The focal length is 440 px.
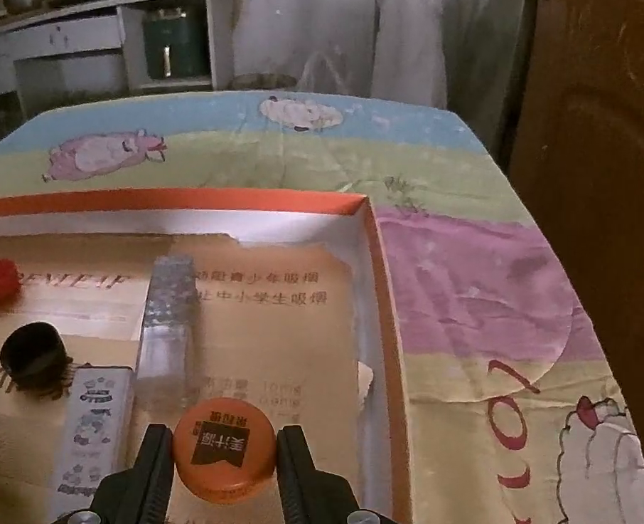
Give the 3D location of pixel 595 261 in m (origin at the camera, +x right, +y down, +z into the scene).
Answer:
(0.435, -0.017, 0.595)

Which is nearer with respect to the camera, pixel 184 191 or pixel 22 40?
pixel 184 191

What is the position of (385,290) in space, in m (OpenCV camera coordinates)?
(0.027, 0.012, 0.183)

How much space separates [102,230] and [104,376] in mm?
122

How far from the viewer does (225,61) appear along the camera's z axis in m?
1.58

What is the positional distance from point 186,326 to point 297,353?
1.94 inches

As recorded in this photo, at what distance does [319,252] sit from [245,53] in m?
1.80

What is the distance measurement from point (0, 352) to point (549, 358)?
26.4 cm

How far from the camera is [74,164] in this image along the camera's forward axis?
33.3cm

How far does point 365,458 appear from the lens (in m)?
0.15

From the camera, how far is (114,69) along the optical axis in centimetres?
158.2

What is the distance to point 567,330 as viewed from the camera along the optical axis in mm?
222

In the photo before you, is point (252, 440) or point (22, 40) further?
point (22, 40)

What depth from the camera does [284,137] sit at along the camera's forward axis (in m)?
0.38

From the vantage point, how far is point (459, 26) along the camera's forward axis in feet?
4.59

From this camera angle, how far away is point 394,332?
16.1 cm
